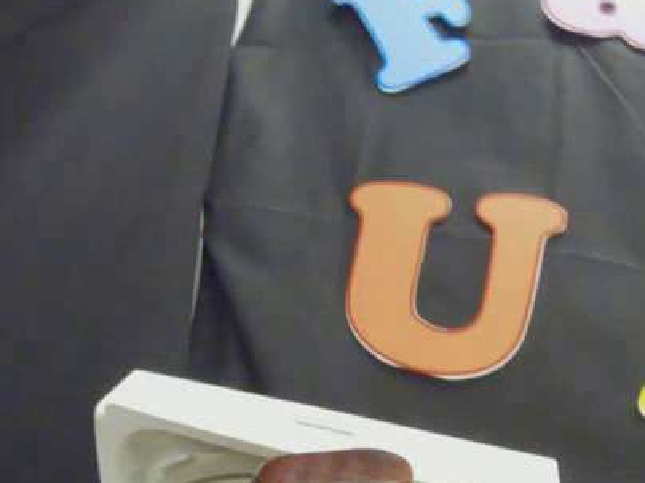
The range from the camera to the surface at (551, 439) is 0.579 m.
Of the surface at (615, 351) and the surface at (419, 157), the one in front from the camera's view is the surface at (615, 351).
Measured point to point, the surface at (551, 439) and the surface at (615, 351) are 0.156 m apart.
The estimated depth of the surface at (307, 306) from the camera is 0.785 m.
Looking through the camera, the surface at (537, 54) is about 0.716 m away.
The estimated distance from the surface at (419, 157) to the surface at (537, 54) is 0.282 m.
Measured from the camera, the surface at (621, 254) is 0.609 m away.
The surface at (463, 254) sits 0.708 m from the camera.
